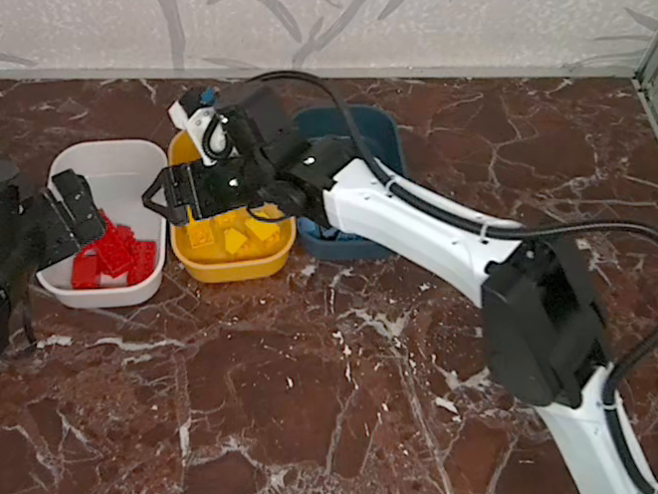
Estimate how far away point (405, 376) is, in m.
0.903
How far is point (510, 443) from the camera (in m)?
0.853
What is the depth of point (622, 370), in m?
0.578
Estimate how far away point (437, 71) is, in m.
1.267
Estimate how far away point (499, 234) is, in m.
0.588
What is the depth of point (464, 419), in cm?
87.2
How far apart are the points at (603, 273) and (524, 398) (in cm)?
48.1
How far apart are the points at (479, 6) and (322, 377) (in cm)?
63.7
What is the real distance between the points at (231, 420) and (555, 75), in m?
0.792
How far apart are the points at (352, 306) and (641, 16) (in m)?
0.687
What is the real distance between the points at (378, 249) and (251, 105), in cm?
18.5
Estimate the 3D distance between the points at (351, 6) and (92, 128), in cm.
45.8
